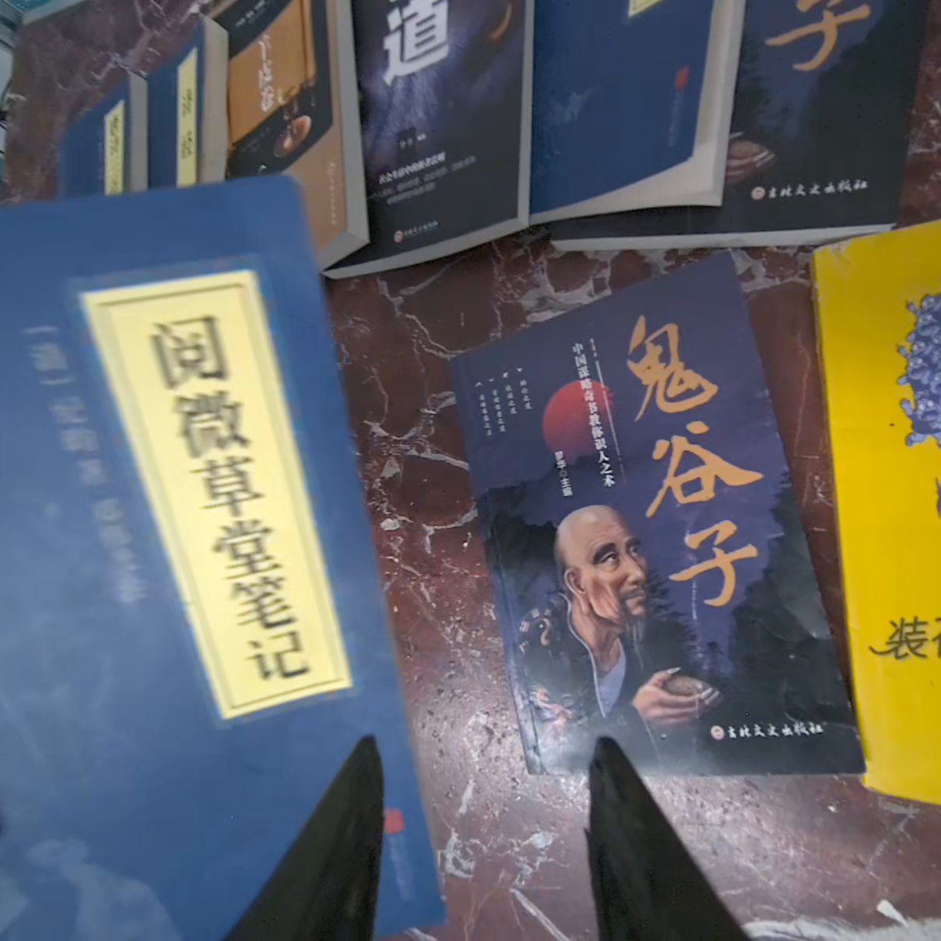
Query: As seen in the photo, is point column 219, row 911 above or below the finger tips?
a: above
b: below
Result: b
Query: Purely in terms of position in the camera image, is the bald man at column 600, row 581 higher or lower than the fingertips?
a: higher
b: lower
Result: a
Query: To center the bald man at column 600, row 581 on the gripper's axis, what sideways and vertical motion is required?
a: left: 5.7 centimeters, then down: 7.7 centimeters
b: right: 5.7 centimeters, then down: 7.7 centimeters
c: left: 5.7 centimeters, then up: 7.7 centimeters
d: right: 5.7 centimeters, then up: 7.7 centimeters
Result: b
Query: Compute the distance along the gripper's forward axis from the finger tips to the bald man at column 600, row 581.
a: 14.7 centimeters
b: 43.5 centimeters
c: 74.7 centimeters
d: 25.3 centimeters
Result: a
